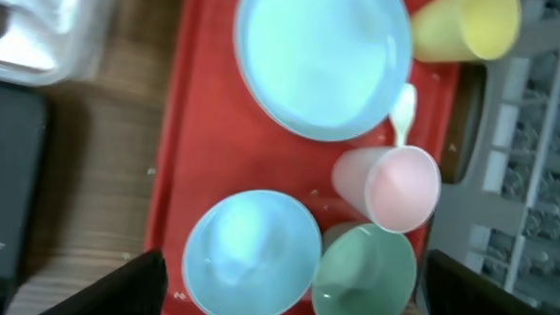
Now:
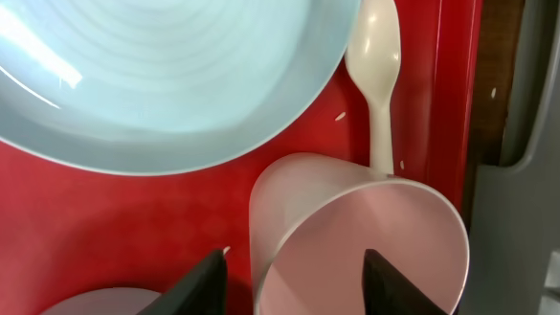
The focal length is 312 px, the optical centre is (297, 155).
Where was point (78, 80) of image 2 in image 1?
[279, 90]
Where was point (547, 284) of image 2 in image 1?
[469, 244]
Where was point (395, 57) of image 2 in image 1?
[411, 115]
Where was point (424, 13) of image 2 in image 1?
[426, 99]
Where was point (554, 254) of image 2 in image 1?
[474, 226]
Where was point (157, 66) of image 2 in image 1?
[313, 93]
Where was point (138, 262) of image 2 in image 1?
[274, 184]
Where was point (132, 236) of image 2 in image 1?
[276, 169]
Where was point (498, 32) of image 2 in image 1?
[458, 116]
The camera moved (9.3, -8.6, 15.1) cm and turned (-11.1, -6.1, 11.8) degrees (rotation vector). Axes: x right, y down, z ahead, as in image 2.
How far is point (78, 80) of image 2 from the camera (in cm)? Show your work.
Match in image 1: (279, 90)
Lens distortion: small
Without the rotation = (279, 90) rotated by (11.1, 6.1, -11.8) degrees = (292, 26)
Disparity in x = 292 - 78 = 214 px
Pixels from centre = 292 - 297 = -5 px
Depth = (focal length * move right - pixels from centre * move ahead) / disparity = (312 * 9.3 - (-5) * 15.1) / 214 = (2901.6 - (-75.5)) / 214 = 2977.1 / 214 = 13.9 cm
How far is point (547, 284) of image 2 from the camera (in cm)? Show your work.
Match in image 1: (469, 244)
Lens distortion: small
Without the rotation = (469, 244) rotated by (11.1, 6.1, -11.8) degrees = (519, 144)
Disparity in y = 144 - 284 = -140 px
Pixels from centre = 144 - 155 = -11 px
Depth = (focal length * move down - pixels from centre * move ahead) / disparity = (312 * (-8.6) - (-11) * 15.1) / (-140) = (-2683.2 - (-166.1)) / (-140) = -2517.1 / (-140) = 18.0 cm
